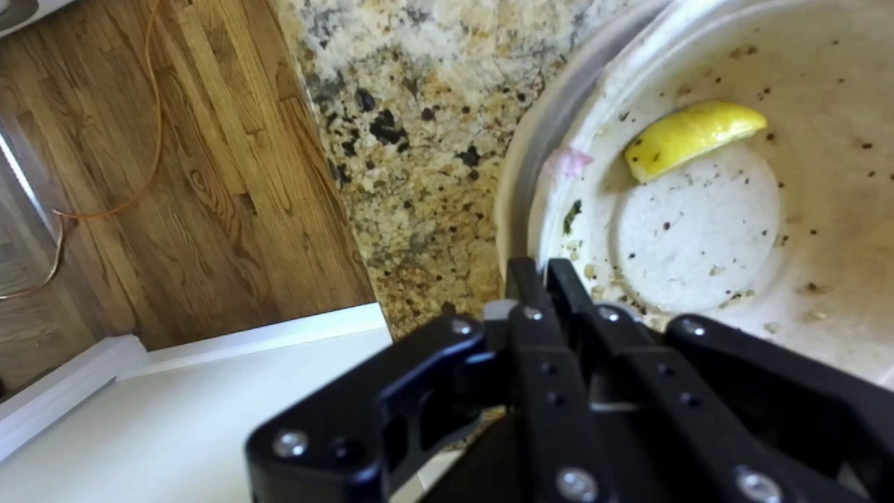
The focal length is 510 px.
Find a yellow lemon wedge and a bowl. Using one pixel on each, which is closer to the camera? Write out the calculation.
Yellow lemon wedge: pixel (712, 123), depth ≈ 19.8 cm
Bowl: pixel (746, 242), depth ≈ 22.6 cm
Comparison: 19.8 < 22.6
Closer to the camera: yellow lemon wedge
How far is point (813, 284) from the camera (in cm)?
22.3
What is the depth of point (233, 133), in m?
1.326
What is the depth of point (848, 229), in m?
0.214
